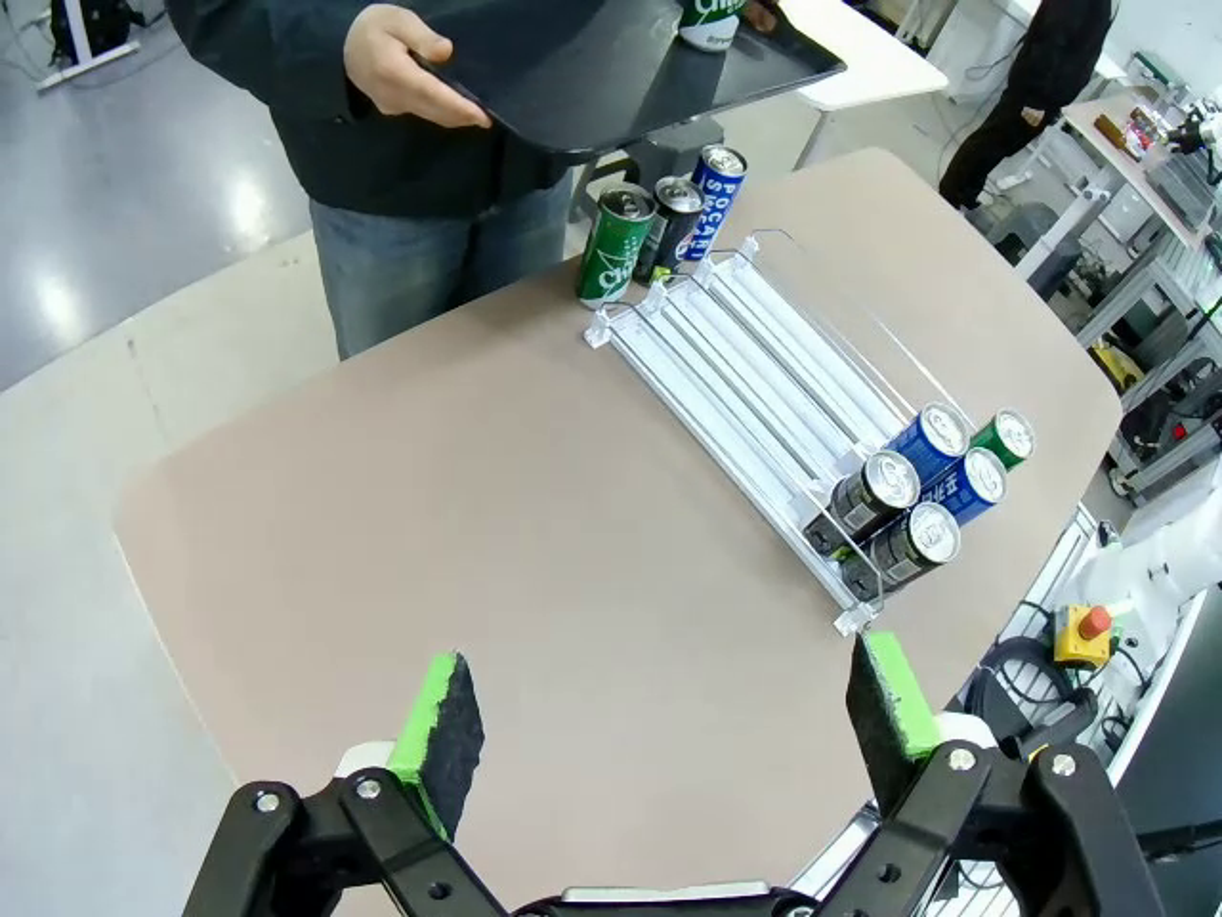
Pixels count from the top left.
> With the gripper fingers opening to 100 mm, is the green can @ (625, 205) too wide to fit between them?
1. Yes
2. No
2
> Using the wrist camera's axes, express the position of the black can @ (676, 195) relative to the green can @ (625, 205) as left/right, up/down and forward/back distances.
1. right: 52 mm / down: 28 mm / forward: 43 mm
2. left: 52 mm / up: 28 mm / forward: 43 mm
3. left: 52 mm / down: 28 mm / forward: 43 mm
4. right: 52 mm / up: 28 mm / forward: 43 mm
4
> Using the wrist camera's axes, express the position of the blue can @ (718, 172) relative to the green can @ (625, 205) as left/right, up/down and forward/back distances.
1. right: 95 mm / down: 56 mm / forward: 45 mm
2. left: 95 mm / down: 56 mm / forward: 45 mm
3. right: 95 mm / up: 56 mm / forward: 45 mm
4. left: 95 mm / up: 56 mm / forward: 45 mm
3
